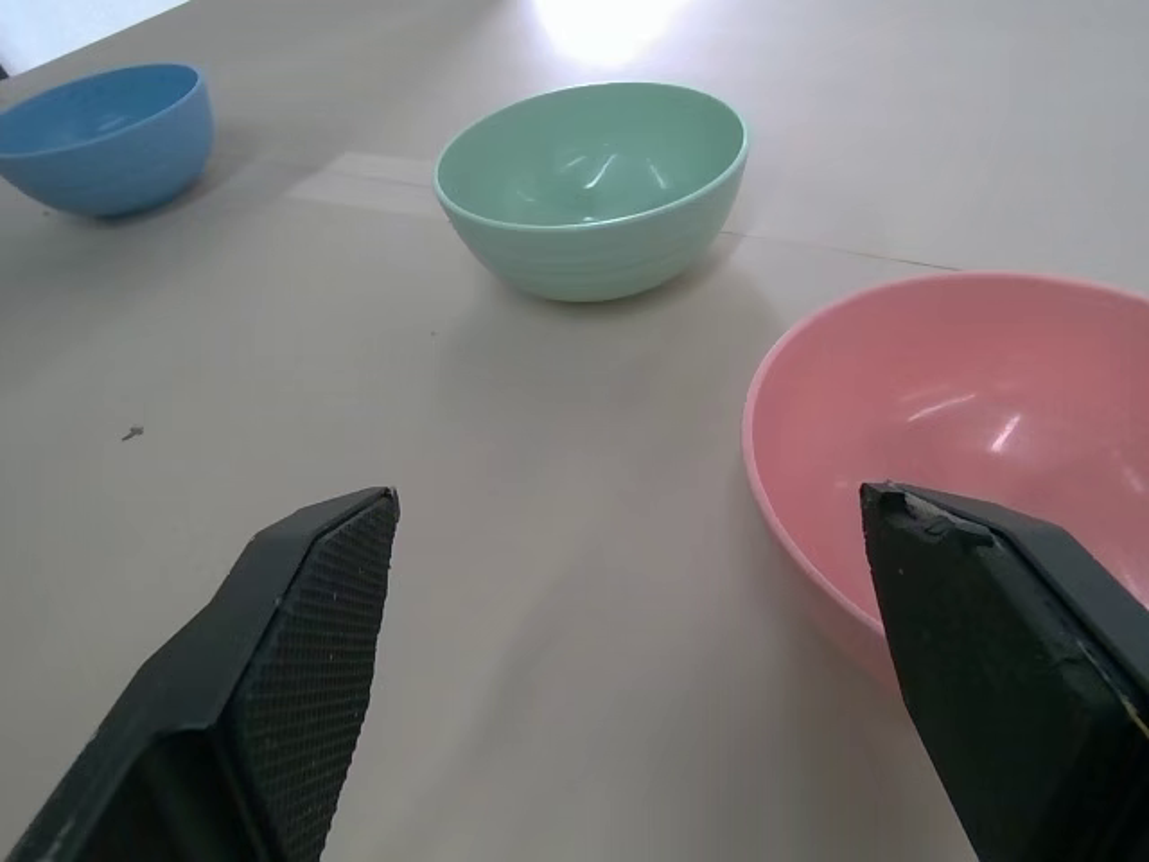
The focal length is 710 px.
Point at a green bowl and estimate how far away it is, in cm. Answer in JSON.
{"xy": [584, 193], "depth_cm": 34.3}
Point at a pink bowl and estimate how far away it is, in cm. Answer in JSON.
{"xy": [995, 387], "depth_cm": 22.2}
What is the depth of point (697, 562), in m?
0.217
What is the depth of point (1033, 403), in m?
0.218
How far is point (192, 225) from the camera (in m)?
0.420
